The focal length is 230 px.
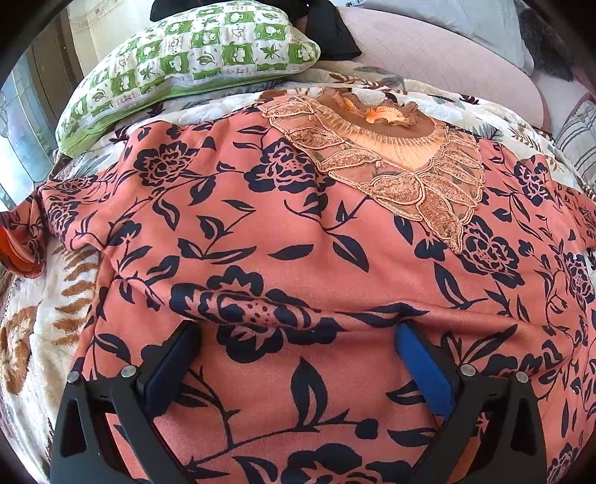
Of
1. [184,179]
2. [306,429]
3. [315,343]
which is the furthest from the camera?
[184,179]

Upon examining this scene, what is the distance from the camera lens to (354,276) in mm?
115

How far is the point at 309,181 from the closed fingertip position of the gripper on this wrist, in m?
0.091

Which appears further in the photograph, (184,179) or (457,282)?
(184,179)

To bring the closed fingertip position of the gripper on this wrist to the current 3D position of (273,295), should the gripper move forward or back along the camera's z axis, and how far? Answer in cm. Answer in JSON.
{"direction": "back", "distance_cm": 2.4}

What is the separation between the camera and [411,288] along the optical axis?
0.109 metres

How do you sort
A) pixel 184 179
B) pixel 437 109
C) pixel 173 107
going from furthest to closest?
pixel 173 107 > pixel 437 109 > pixel 184 179

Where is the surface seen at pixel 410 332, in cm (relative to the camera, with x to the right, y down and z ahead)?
(5.1, 3.4, 8.9)

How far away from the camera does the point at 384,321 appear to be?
0.320 feet

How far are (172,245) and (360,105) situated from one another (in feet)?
0.836

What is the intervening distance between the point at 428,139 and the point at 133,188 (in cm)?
29.4

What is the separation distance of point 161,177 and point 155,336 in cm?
13.5

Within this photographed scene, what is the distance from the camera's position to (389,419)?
7.5 centimetres

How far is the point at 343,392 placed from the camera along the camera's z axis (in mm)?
84

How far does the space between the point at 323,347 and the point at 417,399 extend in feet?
0.174

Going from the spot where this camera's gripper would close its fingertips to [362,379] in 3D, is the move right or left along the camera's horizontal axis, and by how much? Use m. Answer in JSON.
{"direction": "right", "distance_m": 0.029}

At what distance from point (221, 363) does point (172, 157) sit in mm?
191

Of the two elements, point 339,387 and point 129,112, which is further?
point 129,112

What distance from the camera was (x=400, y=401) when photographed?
80mm

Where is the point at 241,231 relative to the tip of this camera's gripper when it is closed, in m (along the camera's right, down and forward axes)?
(-0.033, -0.049, 0.003)

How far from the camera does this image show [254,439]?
7.2cm

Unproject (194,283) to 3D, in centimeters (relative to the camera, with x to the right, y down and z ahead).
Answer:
(-5.2, 1.4, 10.6)

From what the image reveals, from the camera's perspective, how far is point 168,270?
10.9 cm

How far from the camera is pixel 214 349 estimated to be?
9.9 cm

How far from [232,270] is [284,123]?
0.517 feet

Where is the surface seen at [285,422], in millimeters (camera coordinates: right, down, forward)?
(-5, 70, 77)

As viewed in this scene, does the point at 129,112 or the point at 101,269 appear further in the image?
the point at 129,112
